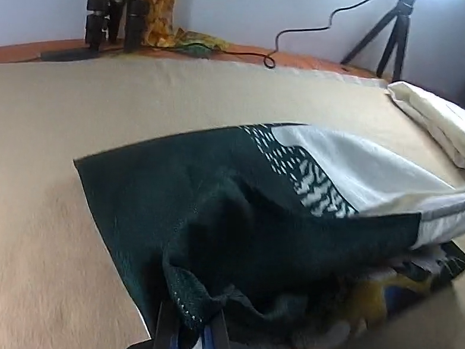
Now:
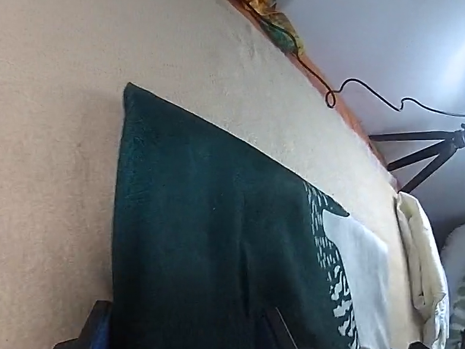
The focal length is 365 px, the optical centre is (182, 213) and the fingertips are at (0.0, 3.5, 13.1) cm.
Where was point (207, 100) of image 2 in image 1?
[131, 134]
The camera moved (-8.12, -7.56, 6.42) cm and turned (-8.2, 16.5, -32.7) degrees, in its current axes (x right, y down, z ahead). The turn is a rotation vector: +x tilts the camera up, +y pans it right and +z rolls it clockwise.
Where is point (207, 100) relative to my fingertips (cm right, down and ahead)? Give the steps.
Same point in image 1: (131, 134)
Lens distortion: small
With the camera's turn undone = (131, 134) rotated by (8.2, -16.5, 32.7) degrees = (92, 24)
Shift in x = 92 - 207 = -115 px
Pixels from centre = 92 - 182 = -90 px
Depth = (focal length * move right - pixels from centre * move ahead) / shift = (365 * (-8.12) - (-90) * 6.42) / (-115) = (-2963.8 - (-577.8)) / (-115) = -2386 / (-115) = 20.7 cm
Right of the camera: about 1.5 cm
Down from the camera: about -6.6 cm
Offset = (right, down, depth) - fingertips = (1.5, -6.6, 20.7) - (0.0, 3.5, 13.1) = (1.5, -10.1, 7.6) cm
Between the fingers? no
